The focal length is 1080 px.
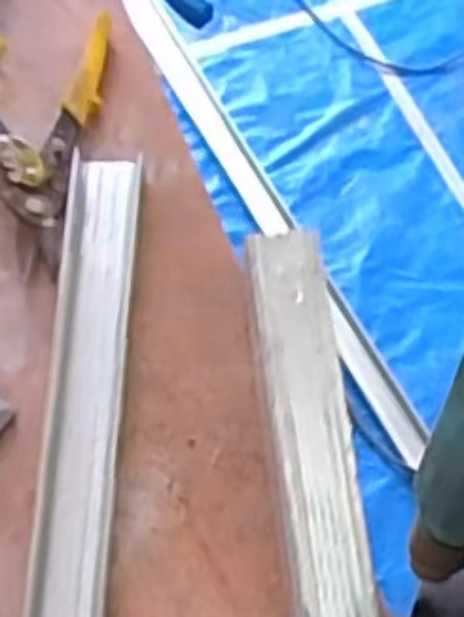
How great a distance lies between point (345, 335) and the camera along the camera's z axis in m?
1.515

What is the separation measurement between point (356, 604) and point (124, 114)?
41.2cm

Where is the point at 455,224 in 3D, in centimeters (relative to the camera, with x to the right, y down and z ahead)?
(33.3, -12.3, 164.1)

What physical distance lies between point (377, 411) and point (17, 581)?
881mm

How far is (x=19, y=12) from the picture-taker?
2.943 ft

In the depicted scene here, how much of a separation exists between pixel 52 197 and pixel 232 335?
0.548ft

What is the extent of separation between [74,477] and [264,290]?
7.19 inches

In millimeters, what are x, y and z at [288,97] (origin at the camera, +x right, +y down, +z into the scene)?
(90, -325, 1762)

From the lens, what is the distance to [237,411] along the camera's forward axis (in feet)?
2.361

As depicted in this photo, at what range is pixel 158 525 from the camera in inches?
26.54

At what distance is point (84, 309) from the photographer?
29.84 inches

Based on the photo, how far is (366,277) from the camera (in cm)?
157.1

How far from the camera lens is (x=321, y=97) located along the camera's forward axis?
1.758 m

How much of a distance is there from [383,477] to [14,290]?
0.768 metres

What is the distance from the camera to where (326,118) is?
1.739 meters

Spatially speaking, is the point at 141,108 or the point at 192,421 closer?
the point at 192,421

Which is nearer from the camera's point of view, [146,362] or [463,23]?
[146,362]

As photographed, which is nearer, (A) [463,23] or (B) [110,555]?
(B) [110,555]

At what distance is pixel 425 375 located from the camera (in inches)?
58.22

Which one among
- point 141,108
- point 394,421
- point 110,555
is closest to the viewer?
point 110,555

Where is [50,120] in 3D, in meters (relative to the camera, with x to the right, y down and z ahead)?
(-0.137, -0.140, 0.854)

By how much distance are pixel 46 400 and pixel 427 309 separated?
35.71 inches

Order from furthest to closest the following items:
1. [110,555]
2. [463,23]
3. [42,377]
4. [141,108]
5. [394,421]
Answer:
[463,23] → [394,421] → [141,108] → [42,377] → [110,555]
